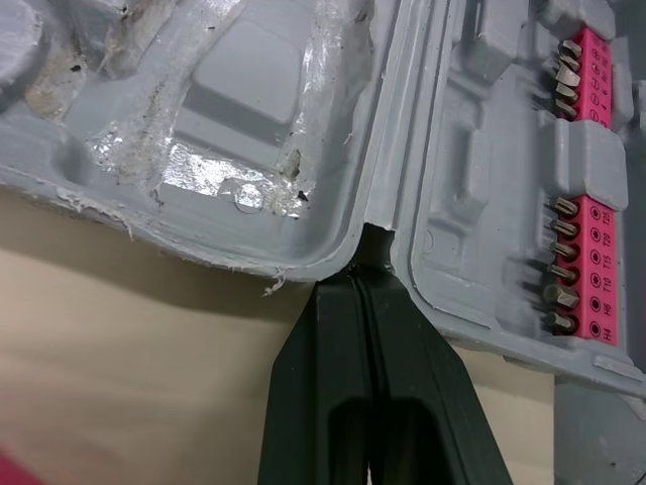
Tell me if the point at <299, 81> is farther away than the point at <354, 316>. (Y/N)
Y

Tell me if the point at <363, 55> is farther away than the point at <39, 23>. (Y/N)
Y

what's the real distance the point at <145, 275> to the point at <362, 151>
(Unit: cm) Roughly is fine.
That's roughly 6 centimetres.

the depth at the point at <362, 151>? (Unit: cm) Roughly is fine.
Approximately 10 centimetres.

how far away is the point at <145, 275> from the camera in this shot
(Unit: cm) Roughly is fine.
The camera is 10 centimetres from the point at <145, 275>.

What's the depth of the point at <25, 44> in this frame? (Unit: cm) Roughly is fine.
Maybe 9 centimetres.

